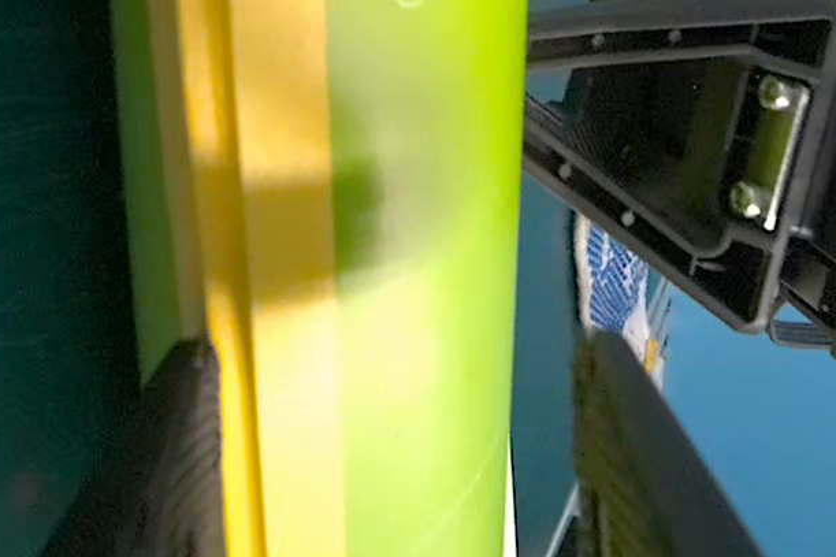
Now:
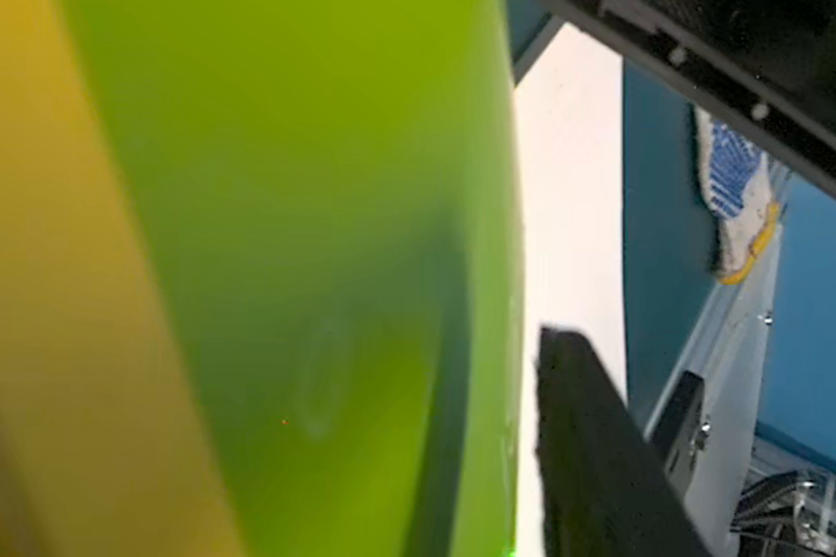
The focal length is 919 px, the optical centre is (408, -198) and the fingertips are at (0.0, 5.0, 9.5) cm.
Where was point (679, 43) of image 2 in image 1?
[566, 161]
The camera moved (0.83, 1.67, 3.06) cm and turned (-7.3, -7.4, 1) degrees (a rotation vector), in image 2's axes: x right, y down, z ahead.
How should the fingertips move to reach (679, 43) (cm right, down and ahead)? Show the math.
Match in image 1: (566, 161)
Lens distortion: small, but non-square pixels can throw off triangulation
Depth: about 16.0 cm
Right of the camera: about 4.7 cm
Down from the camera: about 3.9 cm
From the fingertips = (right, down, depth) - fingertips = (4.7, 3.9, 16.0) - (0.0, 5.0, 9.5) = (4.7, -1.1, 6.5) cm
Between the fingers? no
